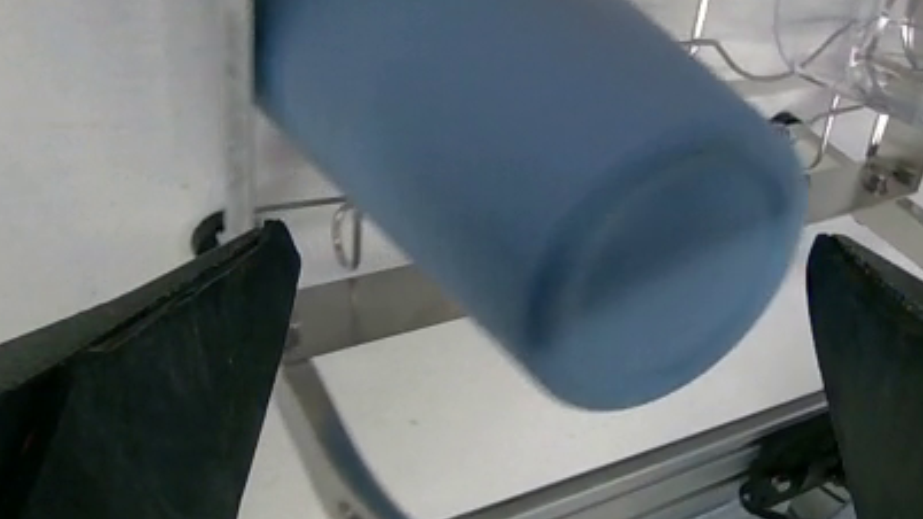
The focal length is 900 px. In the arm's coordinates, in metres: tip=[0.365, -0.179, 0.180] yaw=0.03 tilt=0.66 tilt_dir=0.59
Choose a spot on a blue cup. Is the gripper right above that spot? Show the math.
Blue cup: at (584, 187)
Spot straight below the gripper: (549, 248)
Gap right in the image ≈ 0.002 m
Gap up in the image ≈ 0.015 m
Image right, in the arm's axes = (cos(yaw), sin(yaw)) = (cos(0.03), sin(0.03)) = (1.000, 0.030)
Image up, in the arm's axes = (-sin(yaw), cos(yaw)) = (-0.030, 1.000)
Move = gap right * image right + gap up * image up = 0.002 * (1.000, 0.030) + 0.015 * (-0.030, 1.000) = (0.002, 0.015) m
Goal = tip + move = (0.365, -0.179) + (0.002, 0.015) = (0.367, -0.164) m
Length of the move = sqrt(0.002^2 + 0.015^2) = 0.015 m
Lined up (within 0.02 m)? 0.015 < 0.02, so yes
